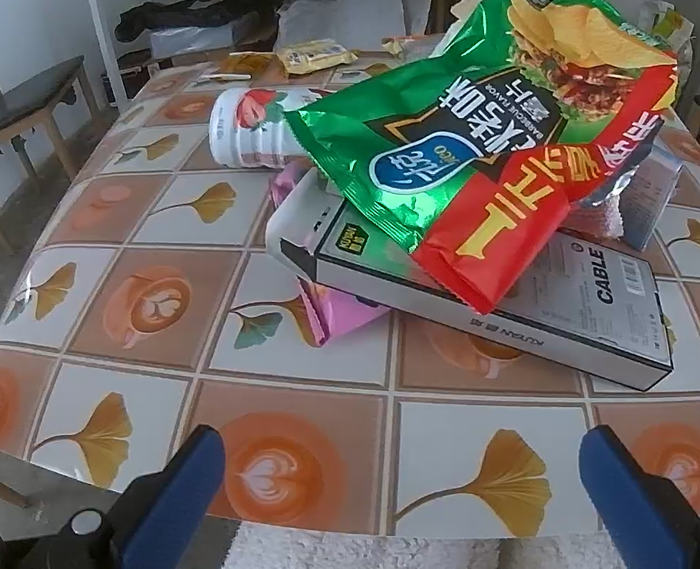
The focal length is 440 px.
the point at [493, 562] depth	0.200 meters
camera depth of the point at [593, 457]	0.088 meters
Euclidean the point at [116, 283]–the point at [493, 562]	0.282 meters
the point at [88, 352] depth	0.224 meters
foreground pick, the point at [116, 283] vs the point at [643, 427]	The point at [643, 427]
the point at [615, 283] distance to camera	0.209 meters
distance from camera to the point at [68, 381]	0.212 meters
